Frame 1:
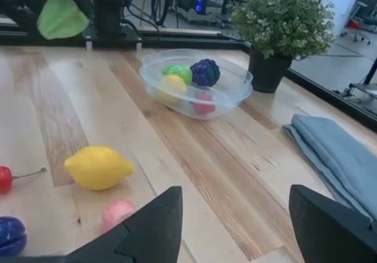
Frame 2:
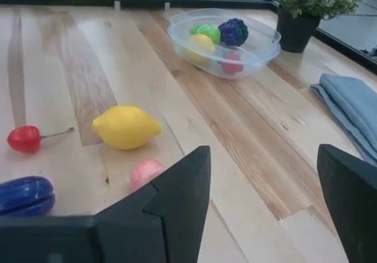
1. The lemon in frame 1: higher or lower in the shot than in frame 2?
lower
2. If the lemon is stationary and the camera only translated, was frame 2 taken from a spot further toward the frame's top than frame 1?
no
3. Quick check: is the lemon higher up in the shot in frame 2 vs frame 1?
yes
